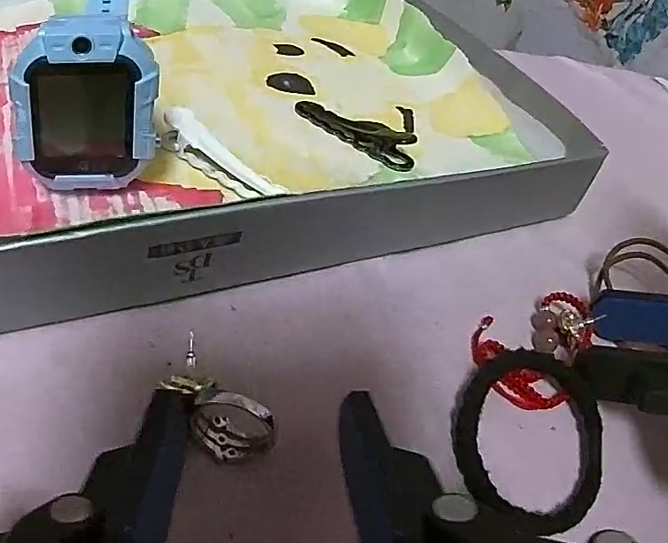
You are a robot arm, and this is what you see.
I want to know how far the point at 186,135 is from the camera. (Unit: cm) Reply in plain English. Looking through the camera, the point at 186,135 is about 18.0 centimeters away.
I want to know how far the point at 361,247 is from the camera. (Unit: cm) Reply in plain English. Looking through the camera, the point at 361,247 is about 16.9 centimeters away.
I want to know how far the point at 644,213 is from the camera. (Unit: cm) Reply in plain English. Looking through the camera, the point at 644,213 is about 27.0 centimeters away.
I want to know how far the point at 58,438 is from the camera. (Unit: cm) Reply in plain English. Looking through the camera, the point at 58,438 is about 11.1 centimeters away.
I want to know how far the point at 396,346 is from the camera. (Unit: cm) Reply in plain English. Looking through the camera, the point at 396,346 is about 15.9 centimeters away.
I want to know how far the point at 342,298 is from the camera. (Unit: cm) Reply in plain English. Looking through the camera, the point at 342,298 is about 16.6 centimeters away.
